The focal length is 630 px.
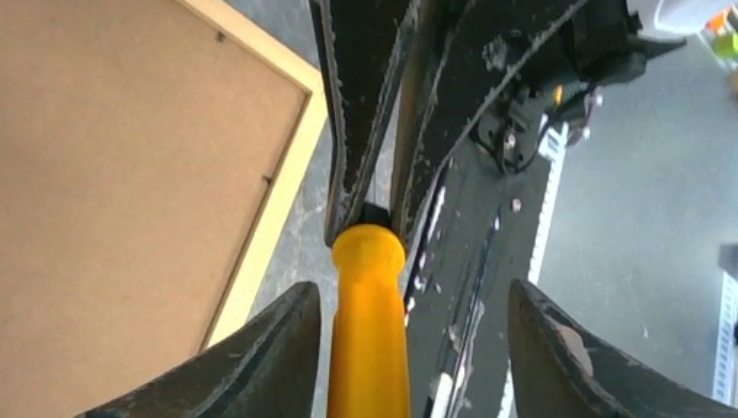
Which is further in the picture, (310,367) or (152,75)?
(152,75)

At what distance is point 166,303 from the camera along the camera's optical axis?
0.347 meters

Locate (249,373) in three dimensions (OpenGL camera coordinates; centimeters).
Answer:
(-1.7, -2.3, -9.1)

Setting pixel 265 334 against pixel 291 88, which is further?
pixel 291 88

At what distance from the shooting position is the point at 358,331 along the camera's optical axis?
130mm

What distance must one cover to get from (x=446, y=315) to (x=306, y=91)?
0.635 ft

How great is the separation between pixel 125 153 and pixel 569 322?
0.963 feet

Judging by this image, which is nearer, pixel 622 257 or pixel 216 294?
pixel 216 294

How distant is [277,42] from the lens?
1.349ft

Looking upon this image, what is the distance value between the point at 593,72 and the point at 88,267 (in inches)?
14.73

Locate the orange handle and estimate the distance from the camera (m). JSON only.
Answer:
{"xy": [369, 372], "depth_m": 0.121}

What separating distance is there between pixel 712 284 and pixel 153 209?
658 millimetres

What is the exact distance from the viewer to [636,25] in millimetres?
419

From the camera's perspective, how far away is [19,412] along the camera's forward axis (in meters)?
0.301

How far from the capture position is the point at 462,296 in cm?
48.3

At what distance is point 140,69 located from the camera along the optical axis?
360mm

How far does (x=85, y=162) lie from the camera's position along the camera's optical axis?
1.095 feet

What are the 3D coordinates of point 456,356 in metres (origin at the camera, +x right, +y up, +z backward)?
(0.066, -0.111, -0.470)
